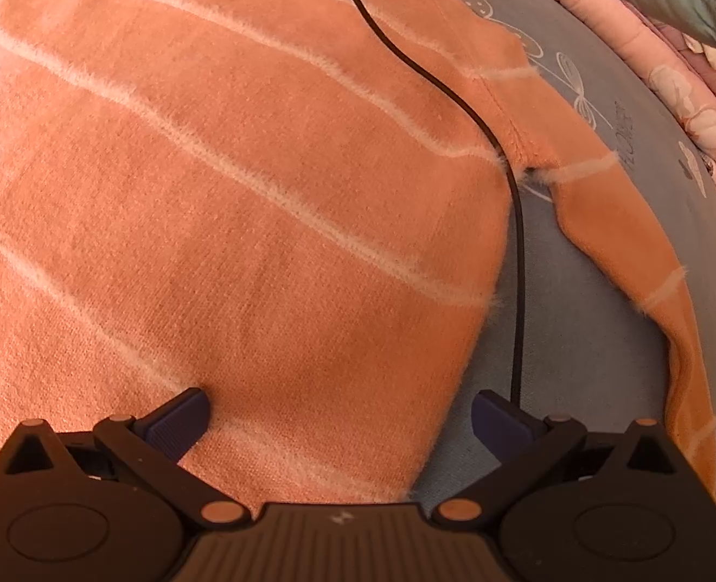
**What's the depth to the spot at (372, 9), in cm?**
22.3

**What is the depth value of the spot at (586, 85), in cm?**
30.4

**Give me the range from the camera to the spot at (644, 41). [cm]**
43.9

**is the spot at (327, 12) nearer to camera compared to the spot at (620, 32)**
yes

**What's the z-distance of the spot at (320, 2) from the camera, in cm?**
21.2

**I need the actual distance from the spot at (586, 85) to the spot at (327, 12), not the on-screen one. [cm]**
25.2

